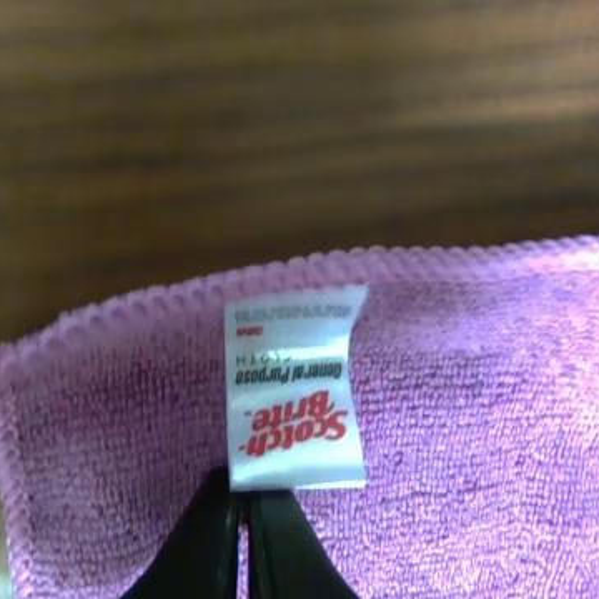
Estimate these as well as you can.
The longest side of the white tag is approximately 3.0 cm.
In the real scene, the purple cloth at <559, 358> and the white tag at <293, 426> are separated by 5.5 cm, point to point.
The white tag measures 2.0 cm across.
